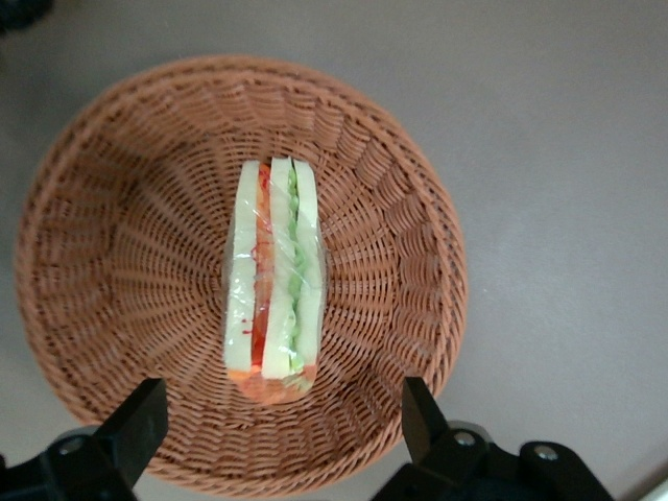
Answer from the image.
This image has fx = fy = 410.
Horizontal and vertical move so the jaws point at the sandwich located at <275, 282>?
Left by 2.0 centimetres and up by 3.0 centimetres
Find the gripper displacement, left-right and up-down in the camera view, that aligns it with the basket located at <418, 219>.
Right by 6.5 centimetres and up by 5.8 centimetres
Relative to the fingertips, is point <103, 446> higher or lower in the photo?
Lower
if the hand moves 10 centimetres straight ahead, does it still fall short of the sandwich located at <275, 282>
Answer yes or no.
No
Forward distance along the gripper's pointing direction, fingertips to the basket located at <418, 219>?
About 11.0 centimetres
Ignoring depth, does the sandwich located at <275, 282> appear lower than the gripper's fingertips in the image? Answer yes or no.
No
